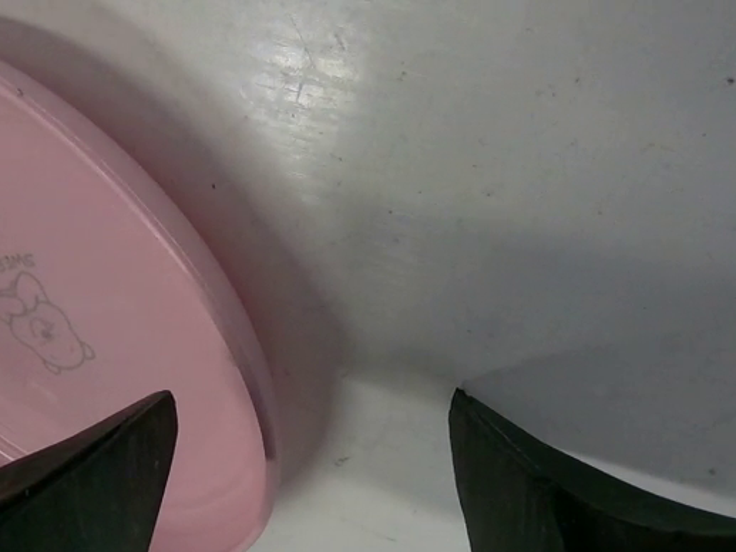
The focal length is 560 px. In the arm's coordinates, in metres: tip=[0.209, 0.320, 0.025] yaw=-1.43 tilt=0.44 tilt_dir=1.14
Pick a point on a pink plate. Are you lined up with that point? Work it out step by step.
Pink plate: pixel (41, 292)
Where the gripper would land: (330, 375)
Offset right in the image ≈ -0.103 m
Offset up in the image ≈ 0.007 m
Image right, in the arm's axes = (cos(yaw), sin(yaw)) = (cos(-1.43), sin(-1.43)) = (0.140, -0.990)
Image up, in the arm's axes = (-sin(yaw), cos(yaw)) = (0.990, 0.140)
Move = offset right × image right + offset up × image up = -0.103 × (0.140, -0.990) + 0.007 × (0.990, 0.140) = (-0.007, 0.103) m
Target = tip + move = (0.209, 0.320) + (-0.007, 0.103) = (0.202, 0.423) m
Distance to move = √((-0.007)² + 0.103²) = 0.103 m
Lined up (within 0.02 m)? 0.103 ≥ 0.02, so no
